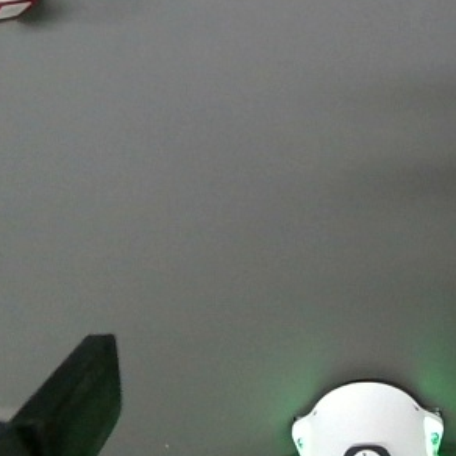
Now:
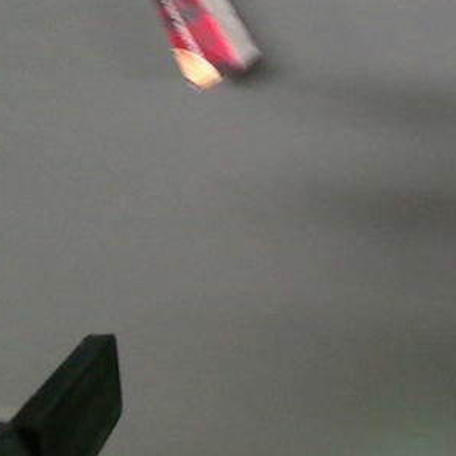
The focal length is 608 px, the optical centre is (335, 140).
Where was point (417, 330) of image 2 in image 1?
[243, 219]
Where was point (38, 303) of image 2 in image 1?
out of view
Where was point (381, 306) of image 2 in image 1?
[207, 204]
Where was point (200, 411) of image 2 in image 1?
[82, 328]
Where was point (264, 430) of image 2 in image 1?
[141, 335]
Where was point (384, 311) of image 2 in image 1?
[211, 207]
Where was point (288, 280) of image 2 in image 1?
[122, 194]
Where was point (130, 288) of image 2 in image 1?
out of view
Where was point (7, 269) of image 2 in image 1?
out of view
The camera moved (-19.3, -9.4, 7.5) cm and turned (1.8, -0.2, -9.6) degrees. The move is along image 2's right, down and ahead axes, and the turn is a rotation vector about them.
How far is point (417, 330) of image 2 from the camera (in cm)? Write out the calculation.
In image 1: (243, 219)
Lens distortion: small
With the camera's turn undone = (243, 219) rotated by (-1.8, 0.2, 9.6) degrees = (231, 222)
Shift in x = 231 - 417 = -186 px
Pixels from centre = 231 - 335 = -104 px
Depth = (focal length · move right - pixels from centre · move ahead) / shift = (608 · (-19.3) - (-104) · 7.5) / (-186) = (-11734.4 - (-780)) / (-186) = -10954.4 / (-186) = 58.9 cm
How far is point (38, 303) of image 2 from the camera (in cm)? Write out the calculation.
In image 1: out of view, so can't triangulate
Estimated depth ≈ 61.6 cm
